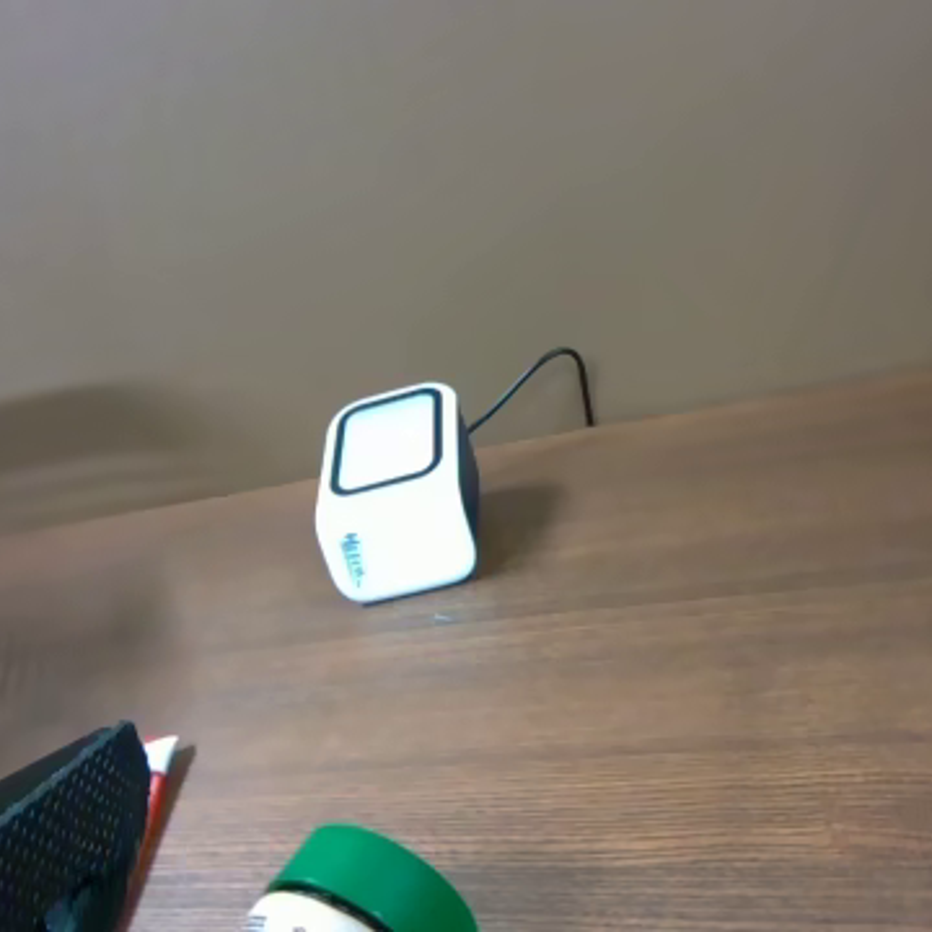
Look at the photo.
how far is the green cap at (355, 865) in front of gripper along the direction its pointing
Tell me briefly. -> The approach-axis offset between the TCP and the green cap at (355, 865) is 4.0 inches.
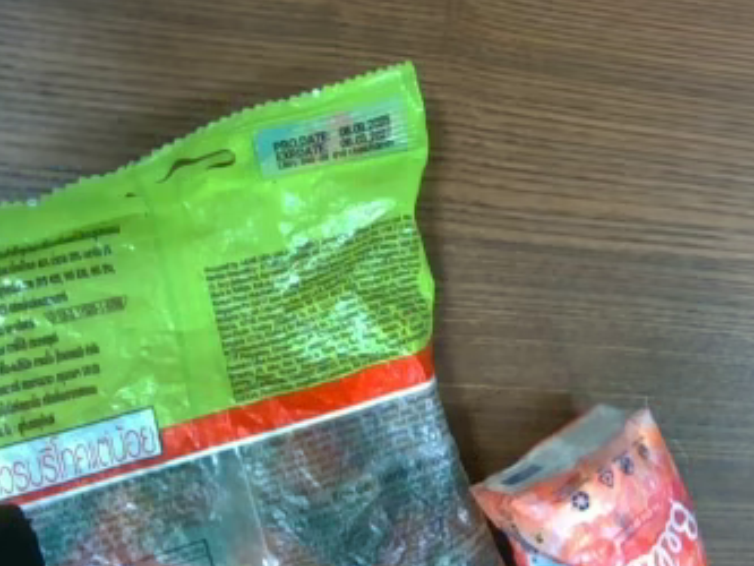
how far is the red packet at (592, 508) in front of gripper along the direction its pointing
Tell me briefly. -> The approach-axis offset between the TCP and the red packet at (592, 508) is 2.8 inches.
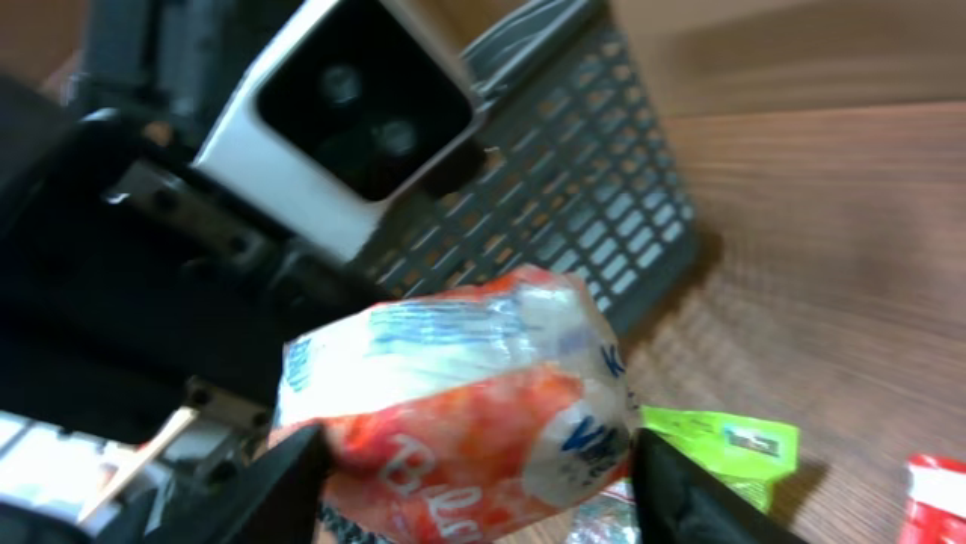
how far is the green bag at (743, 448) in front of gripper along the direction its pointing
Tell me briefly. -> The approach-axis offset between the TCP and the green bag at (743, 448) is 6.7 inches.
